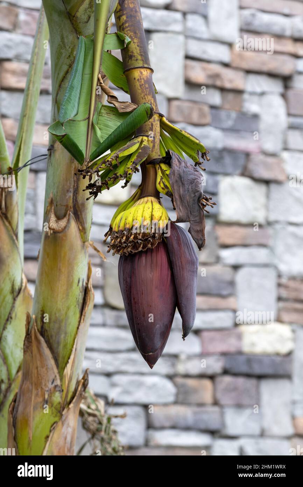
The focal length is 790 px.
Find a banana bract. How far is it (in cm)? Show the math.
Location: (159, 291)
Edge pixels: (145, 360), (173, 224)
Apparent size = sqrt((173 - 145)^2 + (360 - 224)^2) = 139 px
Physical size ≈ 21.3 cm
Distance = focal length * physical size / apparent size = 790 * 21.3 / 139 = 121.1 cm
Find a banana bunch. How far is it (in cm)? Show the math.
Location: (117, 165)
Edge pixels: (85, 188), (148, 142)
Apparent size = sqrt((148 - 85)^2 + (188 - 142)^2) = 78 px
Physical size ≈ 11.7 cm
Distance = focal length * physical size / apparent size = 790 * 11.7 / 78 = 118.5 cm
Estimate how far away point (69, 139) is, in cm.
116.7
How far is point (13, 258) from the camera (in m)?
1.65
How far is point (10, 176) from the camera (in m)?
1.65
